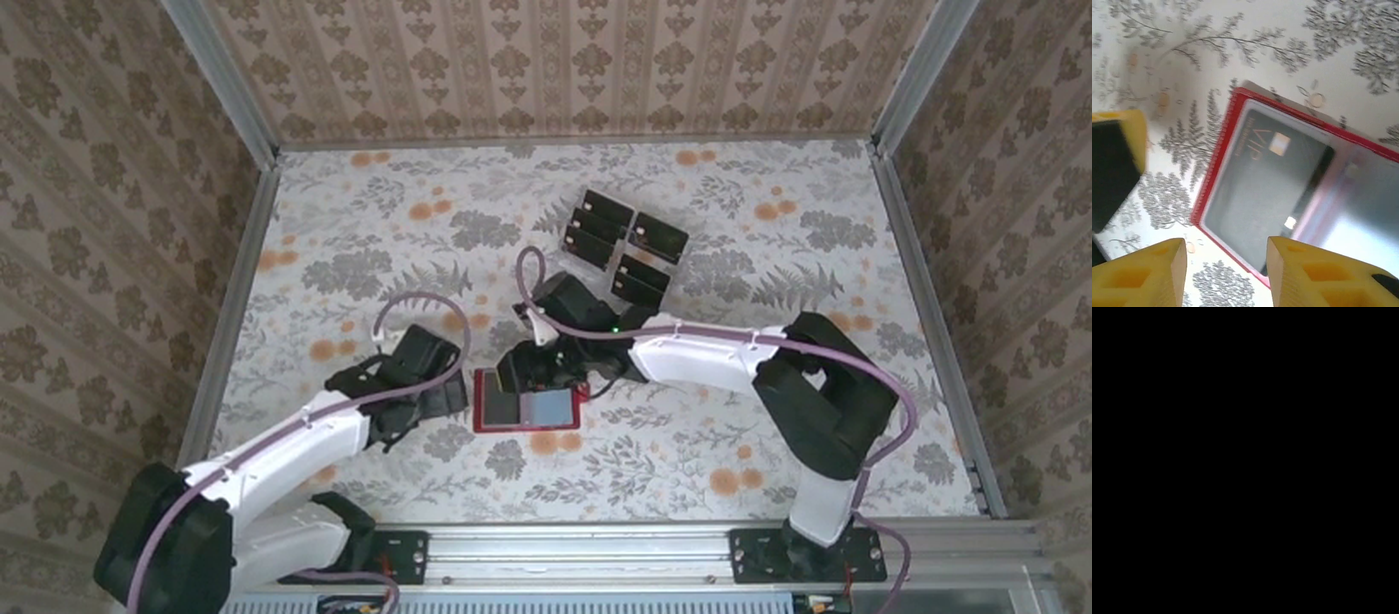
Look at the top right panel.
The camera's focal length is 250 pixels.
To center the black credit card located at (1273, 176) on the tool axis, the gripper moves 27 millimetres to the right and 1 millimetre up.
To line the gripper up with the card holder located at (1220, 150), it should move 2 millimetres to the left and 4 millimetres up.
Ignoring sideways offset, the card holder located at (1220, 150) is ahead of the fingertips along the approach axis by 79 millimetres.
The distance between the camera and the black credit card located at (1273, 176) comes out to 139 millimetres.
